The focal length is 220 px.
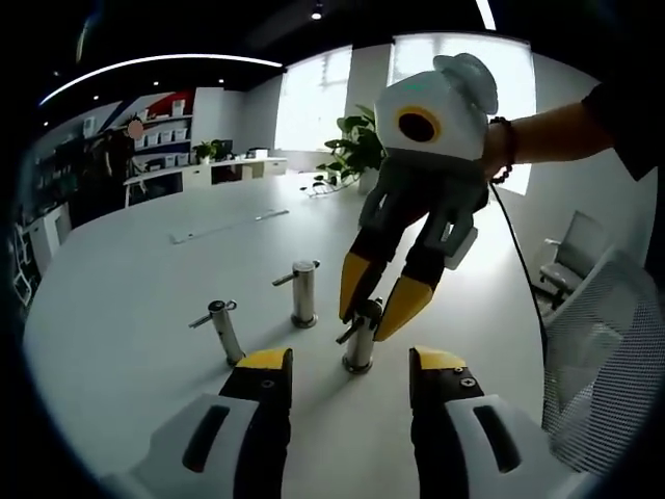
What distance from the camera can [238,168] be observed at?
10.829 ft

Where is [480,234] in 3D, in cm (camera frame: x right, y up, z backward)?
(40.2, 5.7, -57.0)

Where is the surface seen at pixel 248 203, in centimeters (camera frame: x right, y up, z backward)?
(-28.8, 14.9, -59.5)

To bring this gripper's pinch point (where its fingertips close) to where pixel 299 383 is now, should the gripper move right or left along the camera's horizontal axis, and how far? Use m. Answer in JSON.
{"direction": "left", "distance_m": 0.040}

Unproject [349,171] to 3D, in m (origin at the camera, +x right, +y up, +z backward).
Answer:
(0.013, 0.293, -0.745)

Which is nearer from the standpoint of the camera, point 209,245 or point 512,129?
point 512,129

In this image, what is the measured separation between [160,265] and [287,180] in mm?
867

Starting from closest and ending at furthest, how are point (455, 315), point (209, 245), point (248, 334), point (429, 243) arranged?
point (429, 243) < point (248, 334) < point (455, 315) < point (209, 245)

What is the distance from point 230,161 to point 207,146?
48.1cm

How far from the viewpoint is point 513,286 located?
12.22 inches

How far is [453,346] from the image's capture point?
0.637 ft

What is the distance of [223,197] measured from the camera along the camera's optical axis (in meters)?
0.66

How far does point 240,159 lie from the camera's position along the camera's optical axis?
3.12m

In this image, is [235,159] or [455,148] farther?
[235,159]

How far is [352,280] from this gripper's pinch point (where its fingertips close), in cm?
5.2

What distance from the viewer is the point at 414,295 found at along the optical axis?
12.8cm

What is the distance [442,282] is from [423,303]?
0.674 feet

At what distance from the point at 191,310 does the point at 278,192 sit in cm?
62.0

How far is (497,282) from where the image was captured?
0.32m

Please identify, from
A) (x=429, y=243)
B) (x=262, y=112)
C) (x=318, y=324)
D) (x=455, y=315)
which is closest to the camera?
(x=429, y=243)

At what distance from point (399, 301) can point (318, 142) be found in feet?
12.49

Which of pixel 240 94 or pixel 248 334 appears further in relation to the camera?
pixel 240 94

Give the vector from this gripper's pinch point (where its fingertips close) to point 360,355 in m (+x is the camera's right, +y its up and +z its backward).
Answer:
(0.007, -0.019, -0.040)

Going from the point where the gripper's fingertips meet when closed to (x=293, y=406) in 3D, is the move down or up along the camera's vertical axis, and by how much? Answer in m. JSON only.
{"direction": "down", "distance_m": 0.053}

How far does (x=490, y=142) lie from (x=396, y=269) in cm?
23.3

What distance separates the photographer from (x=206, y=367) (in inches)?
5.52

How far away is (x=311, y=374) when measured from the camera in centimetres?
15.8
